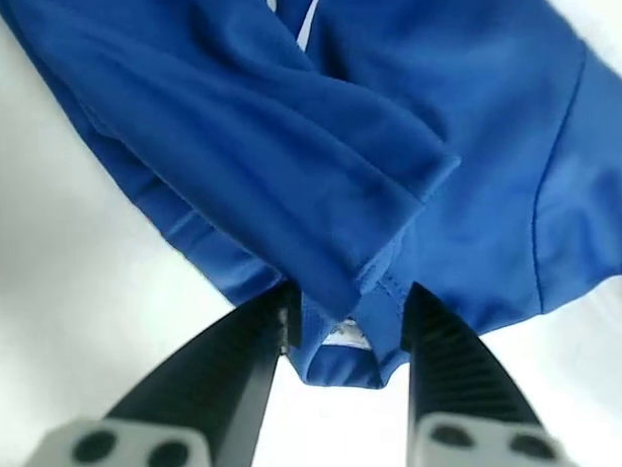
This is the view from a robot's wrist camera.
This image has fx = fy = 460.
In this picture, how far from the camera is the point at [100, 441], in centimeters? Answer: 7.2
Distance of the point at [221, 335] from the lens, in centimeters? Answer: 10.9
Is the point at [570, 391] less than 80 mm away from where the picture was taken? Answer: nope
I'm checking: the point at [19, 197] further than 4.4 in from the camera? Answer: yep
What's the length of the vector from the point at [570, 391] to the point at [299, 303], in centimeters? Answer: 14.0
